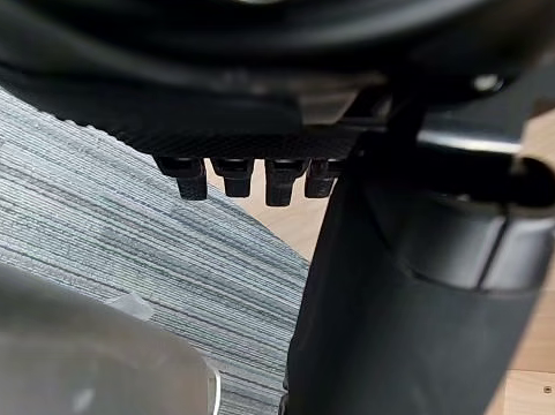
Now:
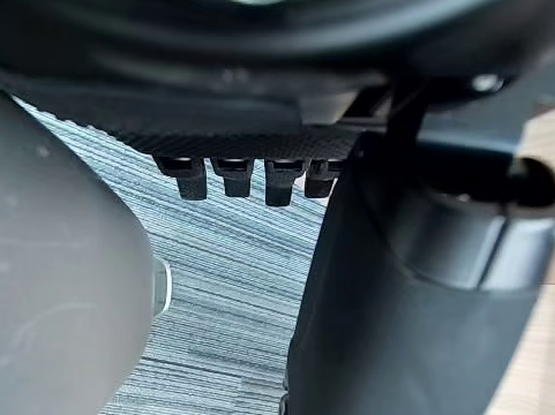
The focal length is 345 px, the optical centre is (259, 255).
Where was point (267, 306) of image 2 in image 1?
[275, 386]
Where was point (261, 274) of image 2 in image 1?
[271, 352]
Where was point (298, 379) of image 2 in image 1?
on the gripper
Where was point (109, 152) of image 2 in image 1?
[128, 224]
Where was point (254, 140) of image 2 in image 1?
on the gripper
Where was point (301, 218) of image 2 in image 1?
hidden
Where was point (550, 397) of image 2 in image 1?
out of view
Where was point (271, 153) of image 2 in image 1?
on the gripper
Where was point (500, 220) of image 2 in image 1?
on the gripper
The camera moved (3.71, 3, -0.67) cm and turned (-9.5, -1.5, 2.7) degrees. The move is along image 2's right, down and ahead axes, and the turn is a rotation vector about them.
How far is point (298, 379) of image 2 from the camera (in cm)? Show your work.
Same point in image 1: it moves with the camera, so can't triangulate
Depth ≈ 6.9 cm
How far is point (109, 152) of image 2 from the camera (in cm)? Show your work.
Same point in image 1: (128, 224)
Lens distortion: small
Corrected for the turn = (128, 224) rotated by (9.5, 1.5, -2.7) degrees = (132, 172)
Shift in x = 132 - 109 = 23 px
Pixels from centre = 132 - 259 = -127 px
Depth = (focal length * move right - pixels from centre * move ahead) / shift = (345 * 3.71 - (-127) * (-0.67)) / 23 = (1279.95 - 85.09) / 23 = 1194.86 / 23 = 52.0 cm
